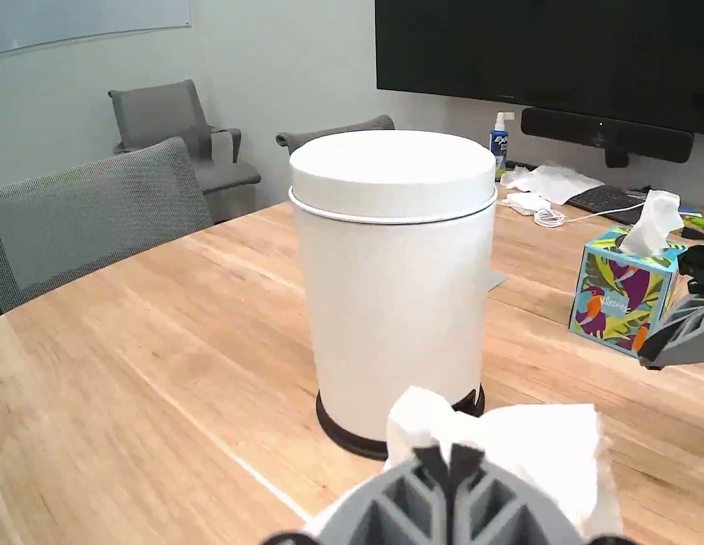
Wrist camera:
[INFO] closer: point [341, 142] or point [616, 336]: point [341, 142]
[INFO] the tissue box seen at [626, 287] camera range: 20 in
[INFO] camera-to-point [357, 93] distance: 74 in
[INFO] estimated depth of point [550, 236]: 36 in
[INFO] point [104, 442]/point [158, 16] closer to camera: point [104, 442]
[INFO] depth at point [214, 71]: 100 in
